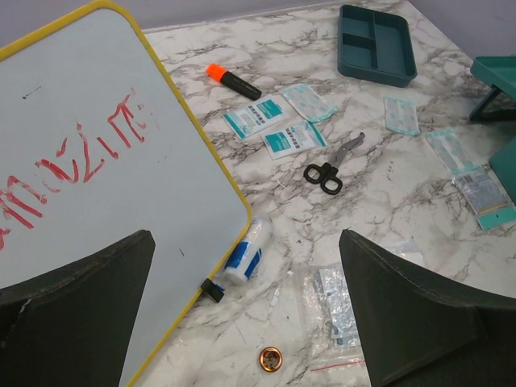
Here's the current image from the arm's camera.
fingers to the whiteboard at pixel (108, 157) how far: 17.8cm
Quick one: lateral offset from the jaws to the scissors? 9.4cm right
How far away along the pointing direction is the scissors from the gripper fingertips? 26.4cm
